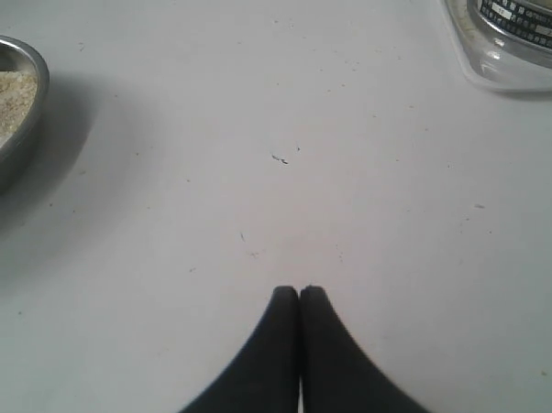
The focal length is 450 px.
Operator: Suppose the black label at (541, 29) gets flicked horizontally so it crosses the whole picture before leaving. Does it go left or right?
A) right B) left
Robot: B)
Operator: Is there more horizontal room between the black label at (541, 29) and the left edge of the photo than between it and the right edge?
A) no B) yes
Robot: B)
